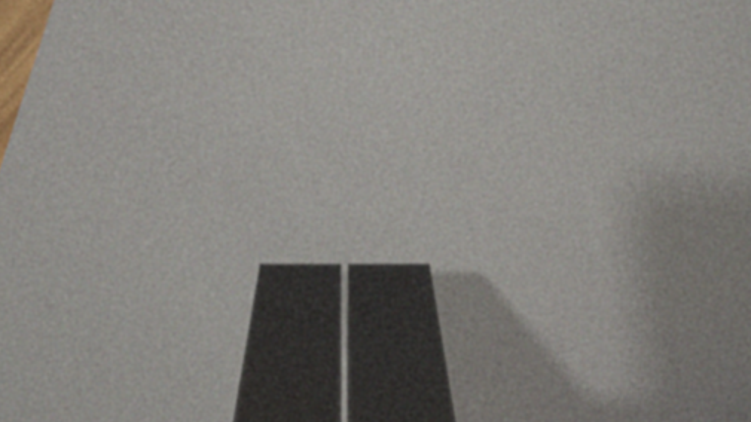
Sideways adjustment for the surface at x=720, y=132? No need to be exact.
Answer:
Measured sideways from the fingers, the position of the surface at x=720, y=132 is 6 cm to the right.
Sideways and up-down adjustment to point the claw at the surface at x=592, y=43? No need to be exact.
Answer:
The in-plane displacement between the gripper axis and the surface at x=592, y=43 amounts to 4 cm to the right and 4 cm up.
